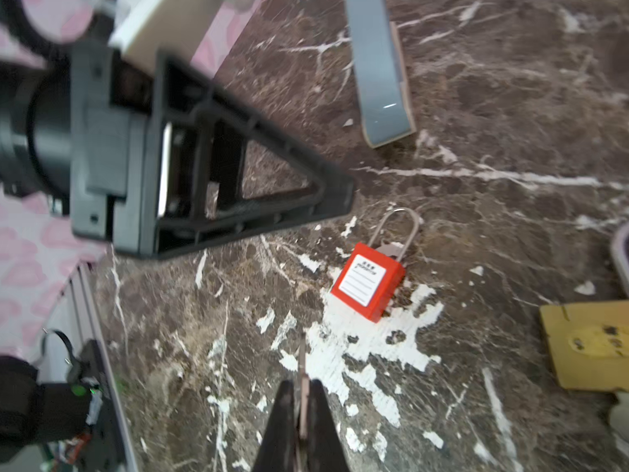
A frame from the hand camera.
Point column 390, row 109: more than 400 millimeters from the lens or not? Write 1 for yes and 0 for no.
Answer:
0
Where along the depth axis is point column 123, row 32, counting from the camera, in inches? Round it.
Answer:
about 4 inches
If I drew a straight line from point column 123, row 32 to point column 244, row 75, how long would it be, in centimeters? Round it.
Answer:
about 41 centimeters
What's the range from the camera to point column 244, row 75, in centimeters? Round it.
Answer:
about 47 centimeters
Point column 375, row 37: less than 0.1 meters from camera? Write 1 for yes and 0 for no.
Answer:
0
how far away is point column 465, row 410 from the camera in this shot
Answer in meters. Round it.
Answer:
about 0.17 meters
